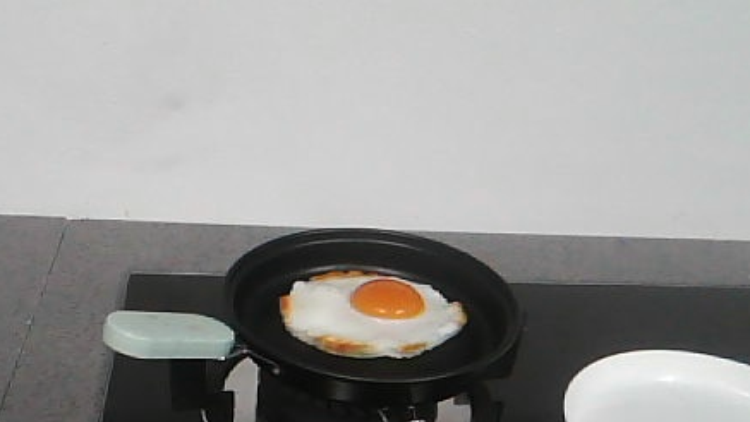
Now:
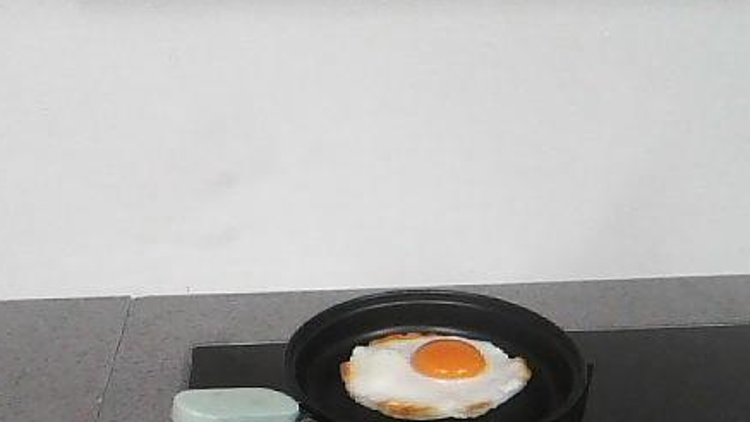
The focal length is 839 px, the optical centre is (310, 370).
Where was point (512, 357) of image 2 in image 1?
[450, 302]
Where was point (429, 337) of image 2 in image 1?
[370, 276]
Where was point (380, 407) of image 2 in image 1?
[316, 342]
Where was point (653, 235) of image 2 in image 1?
[595, 193]
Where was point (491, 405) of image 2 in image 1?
[426, 347]
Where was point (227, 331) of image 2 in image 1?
[166, 260]
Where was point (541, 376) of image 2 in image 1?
[477, 322]
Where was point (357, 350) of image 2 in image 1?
[297, 285]
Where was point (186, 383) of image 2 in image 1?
[120, 306]
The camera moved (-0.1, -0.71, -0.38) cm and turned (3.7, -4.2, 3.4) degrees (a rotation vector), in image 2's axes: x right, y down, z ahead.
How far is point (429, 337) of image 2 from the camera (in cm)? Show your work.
Match in image 1: (370, 276)
Lens distortion: small
Corrected for the turn = (370, 276) rotated by (-3.7, 4.2, -3.4) degrees = (428, 325)
Parallax in y = 325 - 337 = -12 px
Pixels from centre = 325 - 370 = -45 px
Depth = (focal length · move down - pixels from centre · move ahead) / parallax = (839 · (-0.71) - (-45) · (-0.38)) / (-12) = (-595.69 - 17.1) / (-12) = -612.79 / (-12) = 51.1 cm
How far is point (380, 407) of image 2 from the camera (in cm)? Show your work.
Match in image 1: (316, 342)
Lens distortion: small
Corrected for the turn = (316, 342) rotated by (-3.7, 4.2, -3.4) degrees = (378, 394)
Parallax in y = 394 - 407 = -13 px
Pixels from centre = 394 - 370 = 24 px
Depth = (focal length · move down - pixels from centre · move ahead) / parallax = (839 · (-0.71) - 24 · (-0.38)) / (-13) = (-595.69 - (-9.12)) / (-13) = -586.57 / (-13) = 45.1 cm
